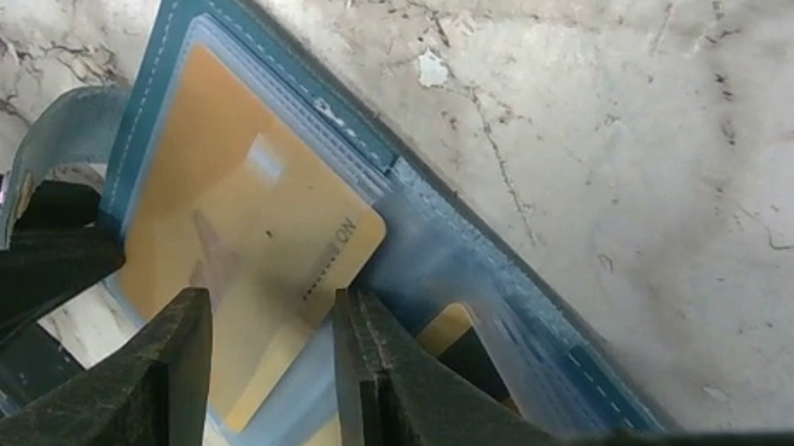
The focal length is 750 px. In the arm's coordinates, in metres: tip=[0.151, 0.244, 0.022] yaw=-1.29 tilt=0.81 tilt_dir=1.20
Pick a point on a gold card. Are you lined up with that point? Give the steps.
Gold card: at (251, 227)
Where the gripper would land if lowered vertically: (301, 287)
Offset right in the image ≈ -0.014 m
Offset up in the image ≈ 0.009 m
Image right, in the arm's axes = (cos(yaw), sin(yaw)) = (cos(-1.29), sin(-1.29)) = (0.277, -0.961)
Image up, in the arm's axes = (-sin(yaw), cos(yaw)) = (0.961, 0.277)
Move = offset right × image right + offset up × image up = -0.014 × (0.277, -0.961) + 0.009 × (0.961, 0.277) = (0.005, 0.016) m
Target = tip + move = (0.151, 0.244) + (0.005, 0.016) = (0.156, 0.260) m
Length of the move = √(0.005² + 0.016²) = 0.017 m
Lined up (within 0.02 m)? 0.017 < 0.02, so yes
